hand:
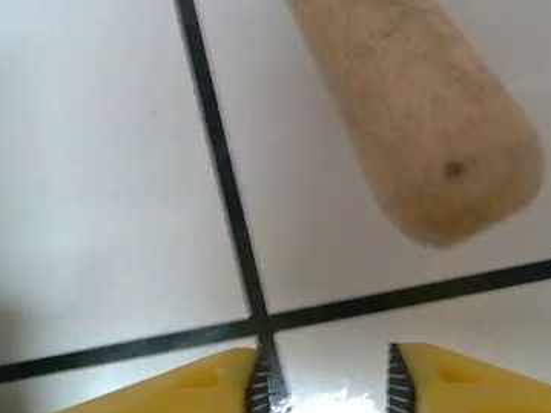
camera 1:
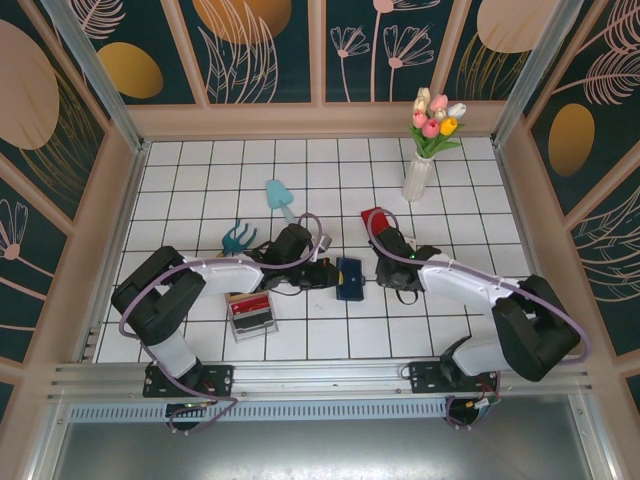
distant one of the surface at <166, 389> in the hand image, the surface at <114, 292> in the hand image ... The surface at <114, 292> in the hand image.
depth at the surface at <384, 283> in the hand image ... 11.7 centimeters.
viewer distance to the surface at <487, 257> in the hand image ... 11.3 centimeters.
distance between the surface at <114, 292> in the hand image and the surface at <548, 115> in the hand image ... 9.1 centimeters.
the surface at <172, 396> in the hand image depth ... 7.7 centimeters.
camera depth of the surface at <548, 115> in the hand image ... 10.7 centimeters.
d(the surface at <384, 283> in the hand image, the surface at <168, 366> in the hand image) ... 4.7 centimeters.
